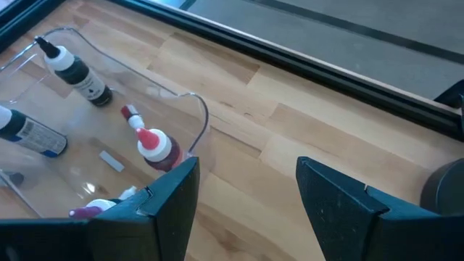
Answer left or right: which side of the hand is the taller dark bottle near (69, 67) on in the photo? Answer in JSON.
Answer:
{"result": "left"}
As the camera sees it, how much left or right, up or down, and forward or back does the taller dark bottle near (69, 67) need to travel to get to the red-capped bottle near (158, 147)? [cm] Use signs: + is right and down and forward. Answer in JSON.
Answer:
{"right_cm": 13.9, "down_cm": 9.1, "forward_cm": -9.6}
